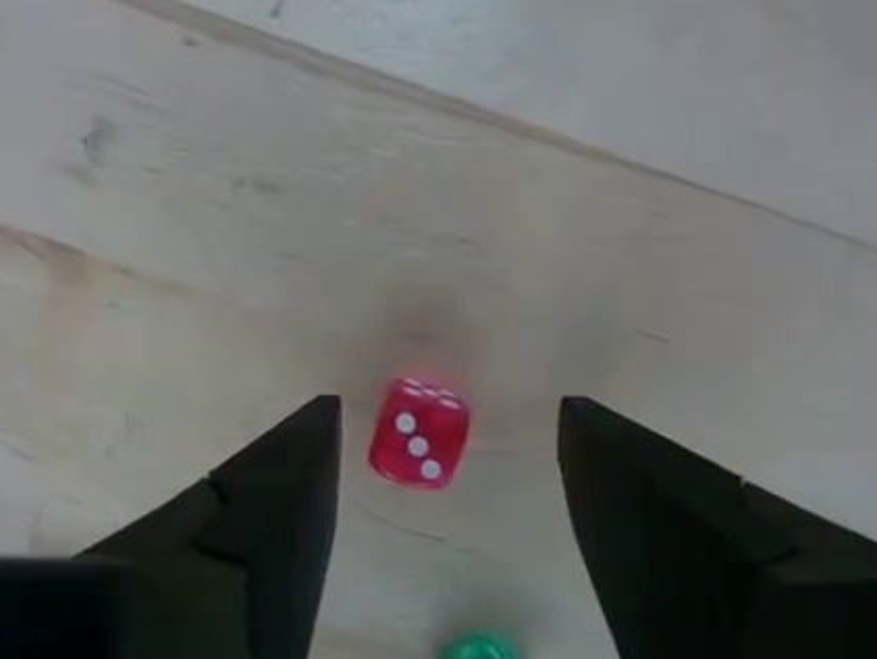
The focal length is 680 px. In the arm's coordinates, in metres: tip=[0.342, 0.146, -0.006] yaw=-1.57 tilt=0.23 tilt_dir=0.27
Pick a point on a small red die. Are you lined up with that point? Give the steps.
Small red die: pixel (416, 431)
Spot straight below the gripper: (453, 420)
Offset right in the picture ≈ -0.005 m
Offset up in the picture ≈ 0.000 m
Picture right, in the arm's axes = (cos(yaw), sin(yaw)) = (cos(-1.57), sin(-1.57)) = (0.001, -1.000)
Picture up, in the arm's axes = (-sin(yaw), cos(yaw)) = (1.000, 0.001)
Move = offset right × picture right + offset up × picture up = -0.005 × (0.001, -1.000) + 0.000 × (1.000, 0.001) = (0.000, 0.005) m
Target = tip + move = (0.342, 0.146) + (0.000, 0.005) = (0.342, 0.151) m
Length of the move = √(0.000² + 0.005²) = 0.005 m
Lined up (within 0.02 m)? 0.005 < 0.02, so yes
